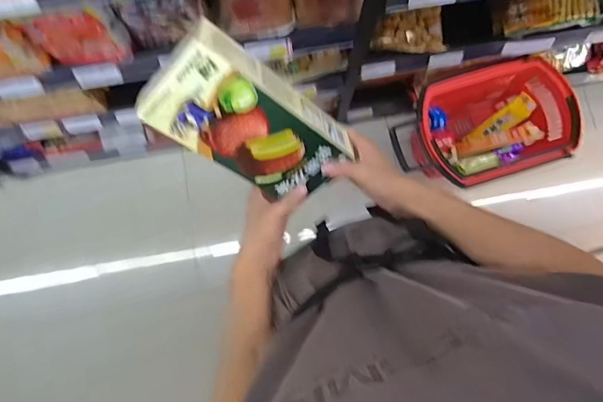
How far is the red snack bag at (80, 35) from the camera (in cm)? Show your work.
Edges: (26, 38), (126, 29)
Real size ≈ 19.6 cm
Apparent size = √((126 − 26)² + (38 − 29)²) = 100 px
Focal length ≈ 400 px
Depth = focal length × real size / apparent size = 400 × 19.6 / 100 = 78.4 cm
